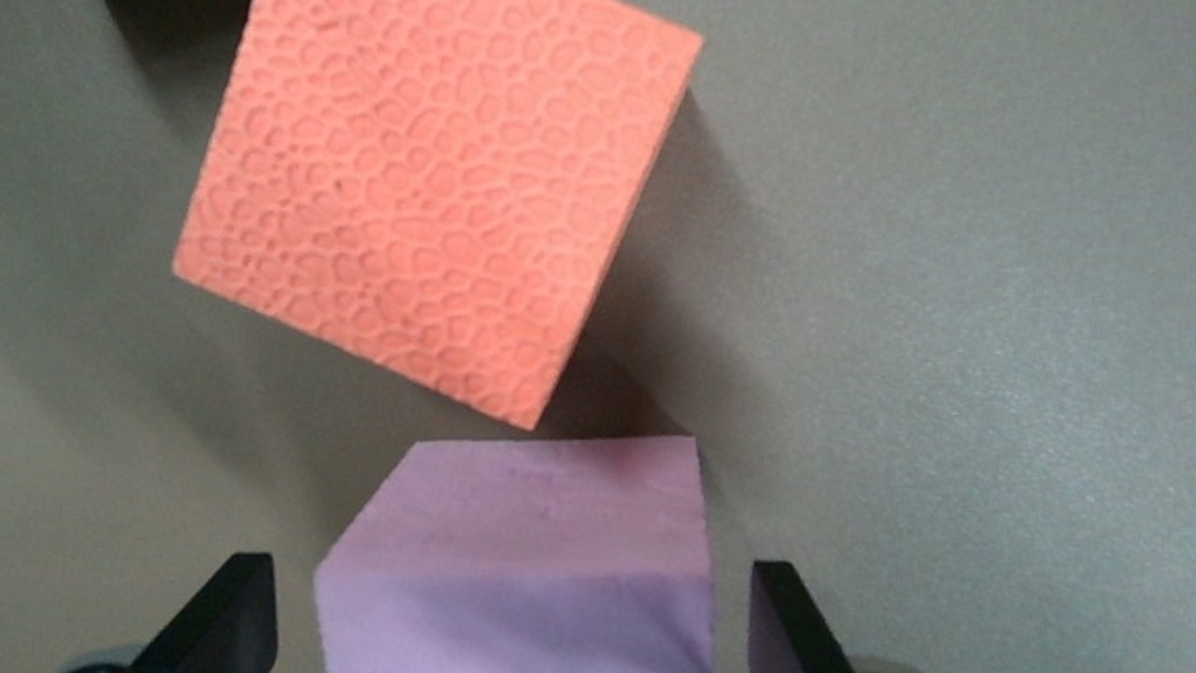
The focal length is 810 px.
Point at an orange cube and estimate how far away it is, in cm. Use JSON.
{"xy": [440, 159], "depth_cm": 11.3}
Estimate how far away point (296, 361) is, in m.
0.188
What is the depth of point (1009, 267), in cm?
16.6
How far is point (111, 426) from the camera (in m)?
0.197
